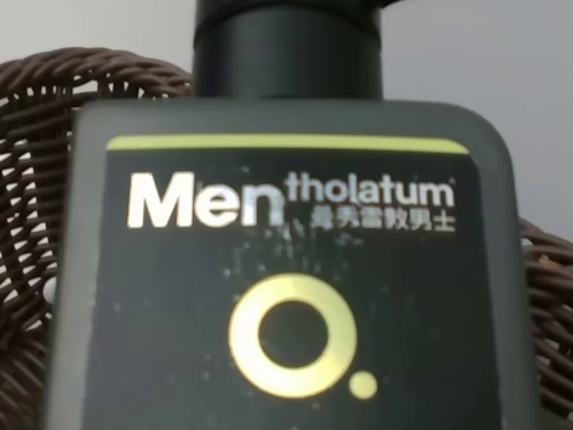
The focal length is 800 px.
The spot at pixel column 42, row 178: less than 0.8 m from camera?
Yes
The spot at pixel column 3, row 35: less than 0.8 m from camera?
Yes
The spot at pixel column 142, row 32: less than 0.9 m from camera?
Yes
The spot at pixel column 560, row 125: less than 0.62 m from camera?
Yes
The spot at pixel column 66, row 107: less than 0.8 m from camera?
Yes
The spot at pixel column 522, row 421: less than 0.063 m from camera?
No
